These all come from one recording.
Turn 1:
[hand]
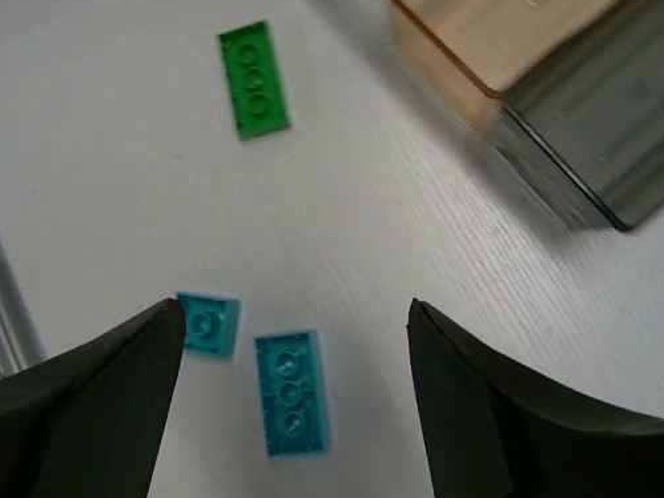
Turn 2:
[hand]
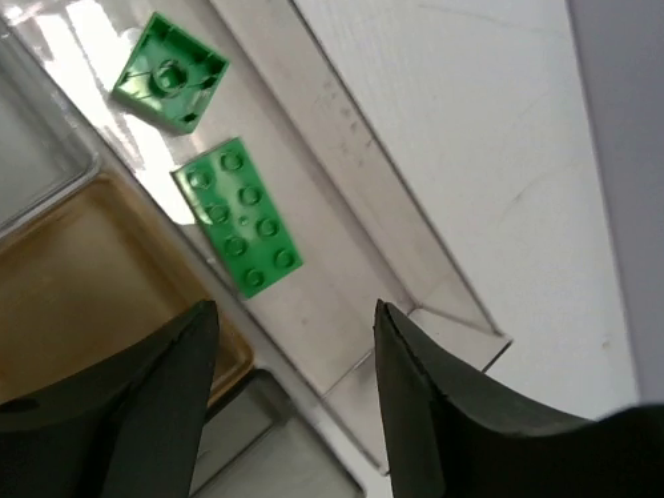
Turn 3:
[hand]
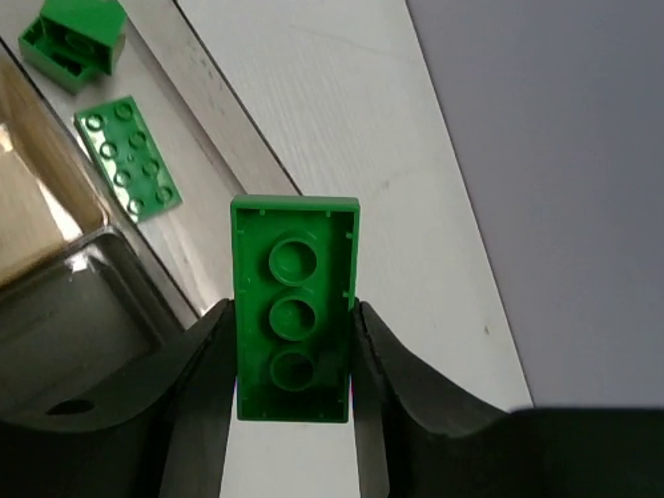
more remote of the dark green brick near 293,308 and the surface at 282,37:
the surface at 282,37
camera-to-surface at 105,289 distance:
26.9 centimetres
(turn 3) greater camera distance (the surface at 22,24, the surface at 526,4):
the surface at 526,4
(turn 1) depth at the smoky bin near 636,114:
27.9 centimetres
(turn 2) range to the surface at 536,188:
30.9 centimetres
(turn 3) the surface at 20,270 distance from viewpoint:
25.1 centimetres
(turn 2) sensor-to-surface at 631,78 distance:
29.2 centimetres
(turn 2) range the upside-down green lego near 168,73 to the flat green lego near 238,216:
6.2 centimetres
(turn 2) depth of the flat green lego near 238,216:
21.9 centimetres
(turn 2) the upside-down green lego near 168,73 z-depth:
19.1 centimetres
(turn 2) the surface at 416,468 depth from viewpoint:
8.4 centimetres
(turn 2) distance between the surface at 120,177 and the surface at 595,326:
31.9 centimetres
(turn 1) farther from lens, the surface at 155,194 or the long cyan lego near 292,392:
the surface at 155,194
